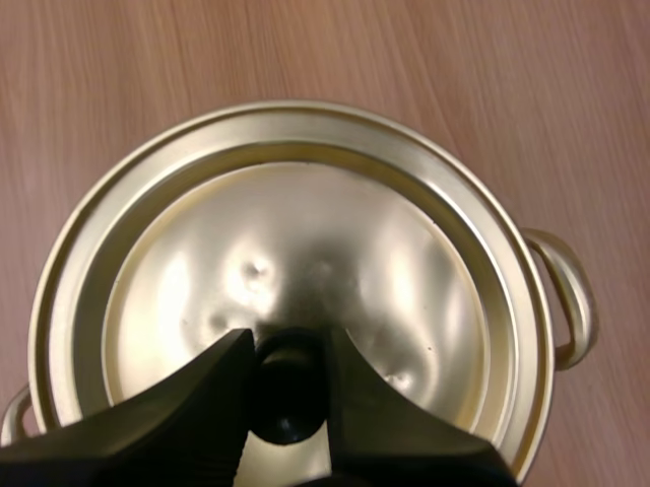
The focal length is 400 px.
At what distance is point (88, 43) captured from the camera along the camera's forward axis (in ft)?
0.768

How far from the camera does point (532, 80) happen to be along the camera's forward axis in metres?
0.217

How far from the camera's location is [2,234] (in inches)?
9.30

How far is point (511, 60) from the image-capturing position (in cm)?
21.8

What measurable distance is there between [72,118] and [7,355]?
0.148 m

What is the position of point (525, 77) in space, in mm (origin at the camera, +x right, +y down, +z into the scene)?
(107, -92, 217)

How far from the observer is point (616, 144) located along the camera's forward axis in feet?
0.700

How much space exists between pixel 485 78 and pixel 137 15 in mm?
206

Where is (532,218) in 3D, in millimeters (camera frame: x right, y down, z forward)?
(110, -13, 215)

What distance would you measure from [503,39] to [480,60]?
0.017 metres

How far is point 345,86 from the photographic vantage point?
8.79 inches

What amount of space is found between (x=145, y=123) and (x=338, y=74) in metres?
0.116

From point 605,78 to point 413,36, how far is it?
108mm

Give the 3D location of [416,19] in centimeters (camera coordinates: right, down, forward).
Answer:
(4.8, -12.6, 22.2)

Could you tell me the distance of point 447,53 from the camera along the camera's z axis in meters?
0.220

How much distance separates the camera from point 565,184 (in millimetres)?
214

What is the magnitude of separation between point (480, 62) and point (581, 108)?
60 millimetres

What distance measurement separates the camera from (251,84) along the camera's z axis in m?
0.227
